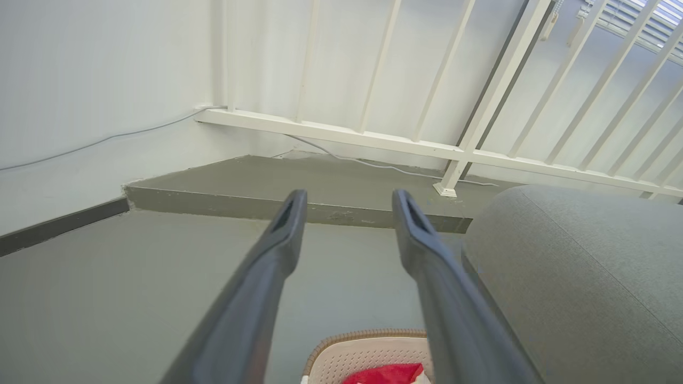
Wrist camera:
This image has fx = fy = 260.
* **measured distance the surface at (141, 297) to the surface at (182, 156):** 37 cm.
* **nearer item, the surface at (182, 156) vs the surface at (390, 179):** The surface at (182, 156).
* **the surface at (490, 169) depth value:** 114 cm.
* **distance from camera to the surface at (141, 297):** 50 cm.
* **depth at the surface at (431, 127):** 105 cm.
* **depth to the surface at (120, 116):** 54 cm.
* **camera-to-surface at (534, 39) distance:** 77 cm.
